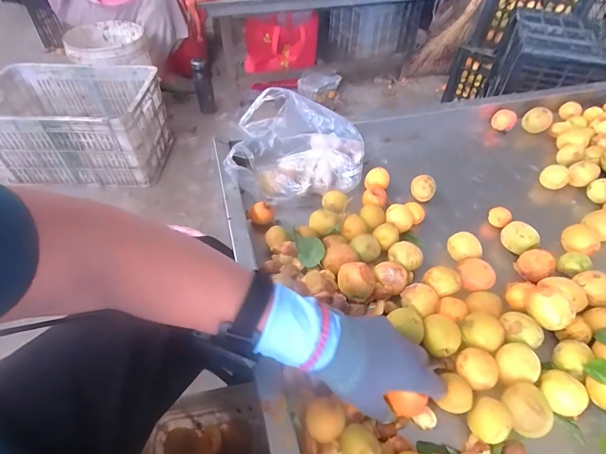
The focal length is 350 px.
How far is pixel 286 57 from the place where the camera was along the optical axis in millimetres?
1680

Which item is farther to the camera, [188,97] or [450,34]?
[188,97]

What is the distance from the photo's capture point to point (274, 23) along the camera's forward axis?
5.059ft

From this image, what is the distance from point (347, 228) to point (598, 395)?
351mm

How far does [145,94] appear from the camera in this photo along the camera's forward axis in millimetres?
1207

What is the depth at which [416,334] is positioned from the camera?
42.0 cm

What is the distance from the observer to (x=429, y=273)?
489mm

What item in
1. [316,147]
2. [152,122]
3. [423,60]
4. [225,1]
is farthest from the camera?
[423,60]

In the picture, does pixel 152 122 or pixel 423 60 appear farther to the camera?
pixel 423 60

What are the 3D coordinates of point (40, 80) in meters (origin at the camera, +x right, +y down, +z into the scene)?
(-0.980, -0.550, 1.322)

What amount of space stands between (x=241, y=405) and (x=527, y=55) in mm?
1068

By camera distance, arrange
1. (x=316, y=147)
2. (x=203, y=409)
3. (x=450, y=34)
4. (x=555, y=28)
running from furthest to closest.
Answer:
(x=450, y=34) > (x=555, y=28) > (x=316, y=147) > (x=203, y=409)

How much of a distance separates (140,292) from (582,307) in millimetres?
524

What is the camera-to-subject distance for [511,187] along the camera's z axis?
2.192 feet

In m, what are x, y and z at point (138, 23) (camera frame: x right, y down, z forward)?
(-0.821, -1.019, 1.766)

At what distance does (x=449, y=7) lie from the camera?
2.226 m

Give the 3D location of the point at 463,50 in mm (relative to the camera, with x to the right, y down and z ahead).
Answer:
(657, -723, 1446)

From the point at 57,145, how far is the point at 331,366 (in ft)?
3.861

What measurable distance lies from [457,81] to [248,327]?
1.627 m

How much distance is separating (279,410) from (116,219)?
23.4 centimetres

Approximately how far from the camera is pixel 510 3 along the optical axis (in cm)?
128.1

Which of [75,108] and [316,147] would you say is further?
[75,108]

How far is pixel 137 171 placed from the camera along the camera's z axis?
1.183 metres
